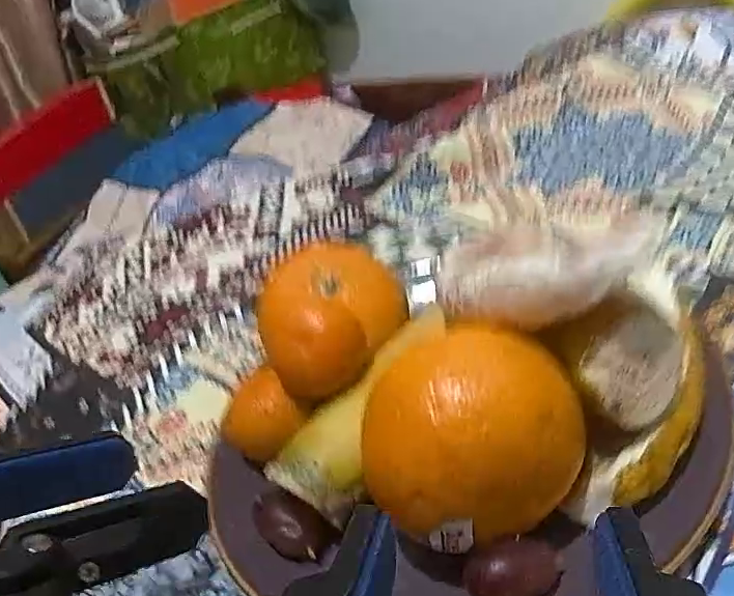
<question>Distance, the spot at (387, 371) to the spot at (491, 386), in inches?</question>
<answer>1.3in or so.</answer>
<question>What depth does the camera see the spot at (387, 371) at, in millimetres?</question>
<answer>It's roughly 182mm from the lens.</answer>
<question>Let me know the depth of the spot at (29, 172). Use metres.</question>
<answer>About 0.996m.</answer>
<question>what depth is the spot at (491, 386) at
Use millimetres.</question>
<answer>162mm, roughly.</answer>
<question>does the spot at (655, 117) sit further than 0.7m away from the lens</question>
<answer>no</answer>
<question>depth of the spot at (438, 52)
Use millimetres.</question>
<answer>The depth is 1565mm.</answer>
